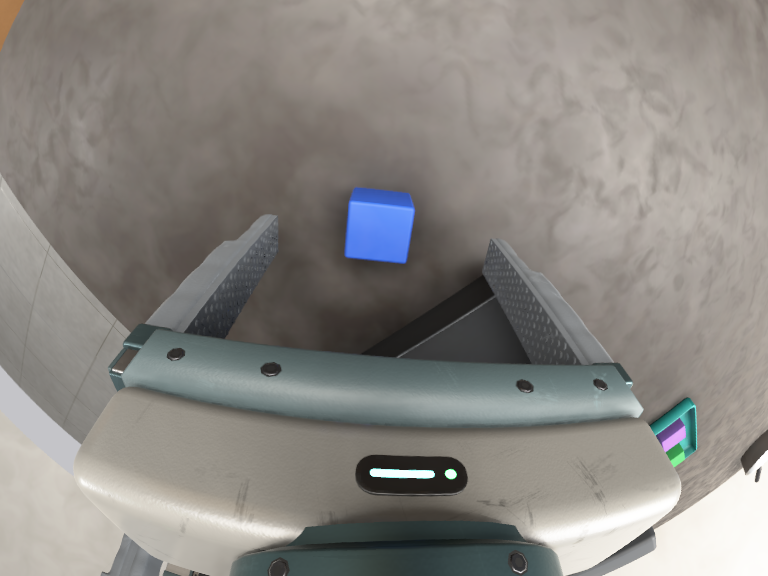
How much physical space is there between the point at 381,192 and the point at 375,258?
0.044 m

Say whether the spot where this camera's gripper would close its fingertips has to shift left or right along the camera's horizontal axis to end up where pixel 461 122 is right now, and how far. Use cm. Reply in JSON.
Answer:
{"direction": "right", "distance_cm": 5.0}

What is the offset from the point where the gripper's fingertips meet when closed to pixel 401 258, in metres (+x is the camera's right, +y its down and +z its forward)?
(0.011, 0.009, 0.001)

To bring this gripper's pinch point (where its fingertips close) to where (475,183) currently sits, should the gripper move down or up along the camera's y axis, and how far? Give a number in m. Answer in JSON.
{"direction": "up", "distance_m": 0.044}

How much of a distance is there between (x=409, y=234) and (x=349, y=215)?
3.7cm

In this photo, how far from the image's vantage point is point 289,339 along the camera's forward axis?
0.286m

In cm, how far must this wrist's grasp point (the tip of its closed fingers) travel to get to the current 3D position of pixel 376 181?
4.6

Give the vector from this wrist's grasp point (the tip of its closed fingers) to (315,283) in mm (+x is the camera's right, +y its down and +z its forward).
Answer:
(-52, 23, 53)

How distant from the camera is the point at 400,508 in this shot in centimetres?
4.6

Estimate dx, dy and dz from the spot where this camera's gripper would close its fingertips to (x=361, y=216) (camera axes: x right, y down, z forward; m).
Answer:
(-0.013, -0.014, -0.012)

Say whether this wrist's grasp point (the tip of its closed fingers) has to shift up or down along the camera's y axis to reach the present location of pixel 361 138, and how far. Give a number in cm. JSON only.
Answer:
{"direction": "up", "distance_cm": 6.9}

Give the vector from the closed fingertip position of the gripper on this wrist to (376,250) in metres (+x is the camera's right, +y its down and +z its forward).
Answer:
(-0.004, 0.005, -0.002)

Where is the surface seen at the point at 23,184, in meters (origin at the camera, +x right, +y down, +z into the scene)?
(-0.364, -0.105, 0.201)

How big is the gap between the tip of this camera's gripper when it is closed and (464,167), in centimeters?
7.6

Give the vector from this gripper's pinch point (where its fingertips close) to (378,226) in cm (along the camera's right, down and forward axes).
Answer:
(-0.3, -0.9, -0.9)

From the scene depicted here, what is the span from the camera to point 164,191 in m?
0.219

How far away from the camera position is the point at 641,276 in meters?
0.256

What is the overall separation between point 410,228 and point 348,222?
0.036 m

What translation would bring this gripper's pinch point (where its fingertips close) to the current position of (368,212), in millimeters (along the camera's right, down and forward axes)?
(-9, -16, -13)

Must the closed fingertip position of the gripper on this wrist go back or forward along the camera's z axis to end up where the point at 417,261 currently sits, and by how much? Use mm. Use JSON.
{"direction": "forward", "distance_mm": 44}
